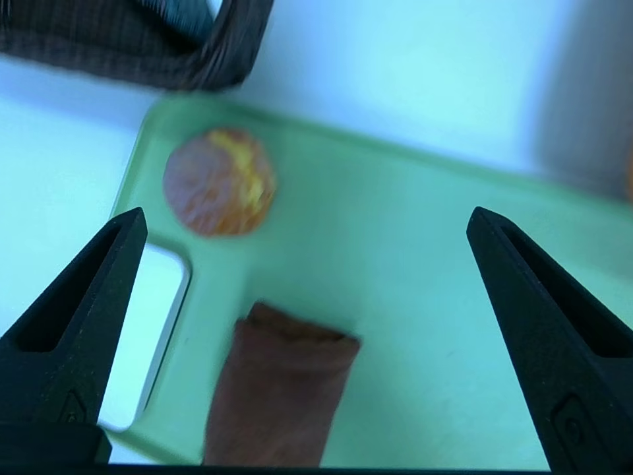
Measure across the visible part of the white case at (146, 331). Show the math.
Physical span ≈ 13.3 cm
Edges: (118, 431), (170, 250)
Span in the image = √((170 - 118)² + (431 - 250)²) = 188 px
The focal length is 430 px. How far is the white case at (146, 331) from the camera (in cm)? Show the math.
Depth = focal length × physical span / span in the image = 430 × 13.3 / 188 = 30.4 cm
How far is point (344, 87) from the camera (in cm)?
32.8
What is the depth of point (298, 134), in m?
0.33
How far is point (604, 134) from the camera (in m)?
0.28
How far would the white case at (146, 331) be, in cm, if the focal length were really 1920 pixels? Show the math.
Depth = focal length × physical span / span in the image = 1920 × 13.3 / 188 = 135.8 cm
